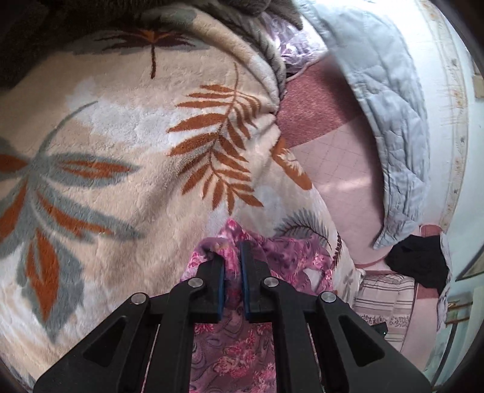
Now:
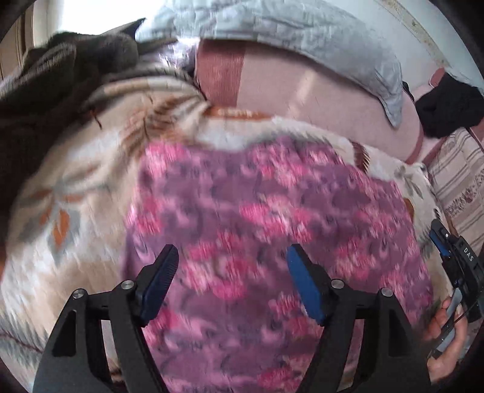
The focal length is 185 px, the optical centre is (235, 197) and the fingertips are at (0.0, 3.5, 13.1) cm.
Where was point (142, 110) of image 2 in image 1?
[222, 96]
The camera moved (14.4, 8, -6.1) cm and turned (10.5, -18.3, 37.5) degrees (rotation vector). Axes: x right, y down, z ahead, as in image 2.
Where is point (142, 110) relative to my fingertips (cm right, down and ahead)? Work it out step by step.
In image 1: (222, 96)
Lens distortion: too large to triangulate
Estimated depth ≈ 25.3 cm
Right of the camera ≈ -15.3 cm
Down from the camera ≈ -14.4 cm
From the fingertips = (right, down, depth) - fingertips = (-15.3, -14.4, 25.3) - (0.0, 3.5, 13.1) = (-15.3, -17.9, 12.2) cm
Between the fingers? no
